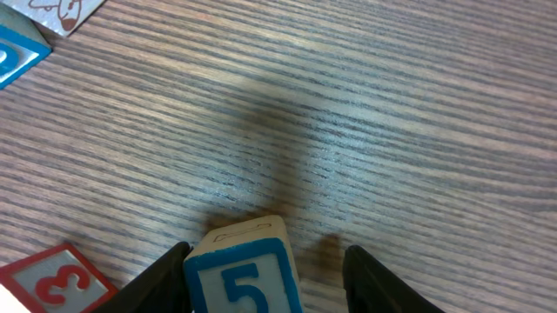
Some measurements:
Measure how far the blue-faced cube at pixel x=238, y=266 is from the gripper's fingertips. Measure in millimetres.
About 23 mm

